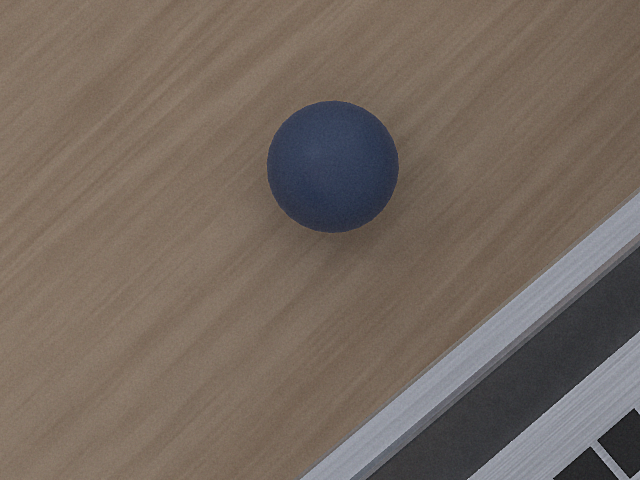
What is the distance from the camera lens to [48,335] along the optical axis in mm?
502

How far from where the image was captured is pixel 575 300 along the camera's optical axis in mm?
300

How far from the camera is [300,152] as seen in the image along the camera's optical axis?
1.552ft

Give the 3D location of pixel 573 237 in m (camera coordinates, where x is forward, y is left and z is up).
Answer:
(0.512, -0.086, 0.001)

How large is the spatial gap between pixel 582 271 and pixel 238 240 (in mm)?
230

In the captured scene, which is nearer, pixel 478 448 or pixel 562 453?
pixel 478 448

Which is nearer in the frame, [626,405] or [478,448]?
[478,448]

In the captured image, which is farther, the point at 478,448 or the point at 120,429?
the point at 120,429

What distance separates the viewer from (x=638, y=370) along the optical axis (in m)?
0.494

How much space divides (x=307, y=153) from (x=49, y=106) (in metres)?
0.099

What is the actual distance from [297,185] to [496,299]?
8.3cm

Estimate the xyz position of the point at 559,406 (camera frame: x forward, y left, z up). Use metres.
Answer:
(0.492, -0.078, -0.054)

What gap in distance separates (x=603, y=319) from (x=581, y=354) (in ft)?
0.124

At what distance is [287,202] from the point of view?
18.94 inches

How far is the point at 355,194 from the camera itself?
47.4 centimetres

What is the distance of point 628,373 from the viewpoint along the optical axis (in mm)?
494

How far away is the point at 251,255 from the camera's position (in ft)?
1.667

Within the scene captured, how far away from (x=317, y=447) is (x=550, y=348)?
0.178 metres

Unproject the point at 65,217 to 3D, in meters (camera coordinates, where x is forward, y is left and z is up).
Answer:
(0.508, 0.085, 0.008)

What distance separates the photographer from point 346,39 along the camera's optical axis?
520 mm

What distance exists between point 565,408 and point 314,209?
0.105 m
